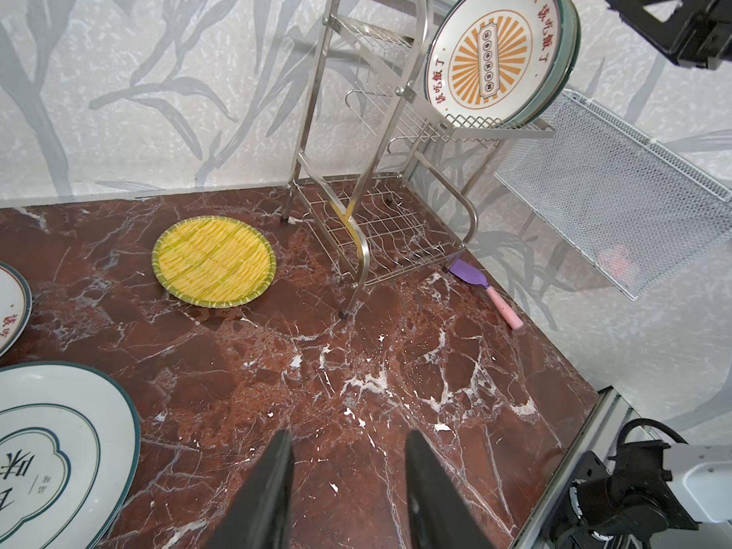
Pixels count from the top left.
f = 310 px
Comparing pixel x=407, y=530 with pixel x=701, y=41, the nearer to the camera is pixel x=701, y=41.
Of pixel x=87, y=59 and pixel x=613, y=347, the one in front from the camera's view is pixel x=87, y=59.
Of pixel x=308, y=411 and pixel x=408, y=186, the more remote from the camera is pixel x=408, y=186.
Pixel x=9, y=464 is at a depth of 10.8 inches.
The distance of pixel x=613, y=347 from pixel x=408, y=186 is about 24.0 inches.
